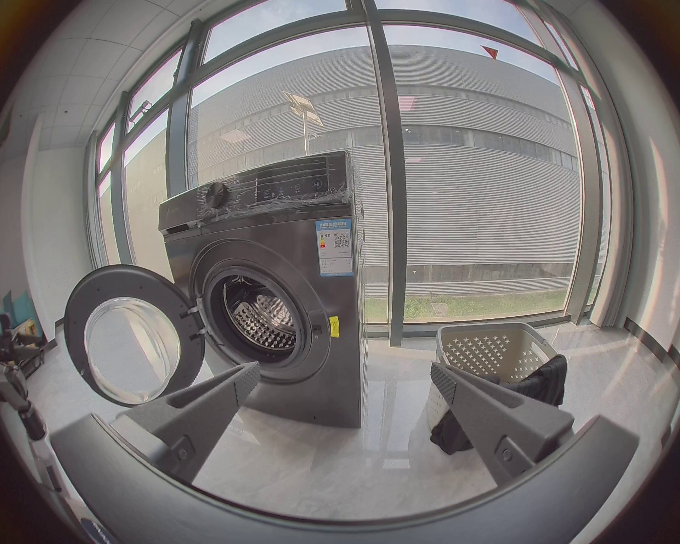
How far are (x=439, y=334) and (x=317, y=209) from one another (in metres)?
0.506

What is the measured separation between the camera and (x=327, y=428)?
0.555 metres

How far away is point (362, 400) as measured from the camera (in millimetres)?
529

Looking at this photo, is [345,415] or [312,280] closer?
[312,280]

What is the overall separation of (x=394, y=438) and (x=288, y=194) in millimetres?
797

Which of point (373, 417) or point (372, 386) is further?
point (372, 386)

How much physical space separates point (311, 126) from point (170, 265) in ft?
3.104

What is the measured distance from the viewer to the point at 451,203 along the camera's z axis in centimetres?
85.1

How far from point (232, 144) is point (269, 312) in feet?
3.575

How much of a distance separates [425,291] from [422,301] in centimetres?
7.0

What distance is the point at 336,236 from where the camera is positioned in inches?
13.28

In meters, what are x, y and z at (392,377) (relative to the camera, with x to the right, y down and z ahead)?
(0.244, 0.492, 0.776)

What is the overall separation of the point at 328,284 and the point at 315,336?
0.146 metres

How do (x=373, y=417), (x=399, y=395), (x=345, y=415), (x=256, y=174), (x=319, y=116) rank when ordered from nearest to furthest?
1. (x=256, y=174)
2. (x=345, y=415)
3. (x=373, y=417)
4. (x=399, y=395)
5. (x=319, y=116)

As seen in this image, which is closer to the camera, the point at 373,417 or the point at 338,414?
the point at 338,414

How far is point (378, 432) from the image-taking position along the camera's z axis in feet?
1.717

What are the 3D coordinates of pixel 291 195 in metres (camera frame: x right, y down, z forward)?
(-0.090, -0.141, 0.319)

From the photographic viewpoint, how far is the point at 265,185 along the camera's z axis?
325 mm

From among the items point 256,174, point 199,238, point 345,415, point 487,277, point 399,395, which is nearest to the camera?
point 256,174

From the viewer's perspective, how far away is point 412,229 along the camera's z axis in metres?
0.931

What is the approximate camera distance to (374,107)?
0.759m

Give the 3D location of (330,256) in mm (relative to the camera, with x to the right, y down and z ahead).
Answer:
(-18, -31, 352)

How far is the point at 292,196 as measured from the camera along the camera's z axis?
0.319 m
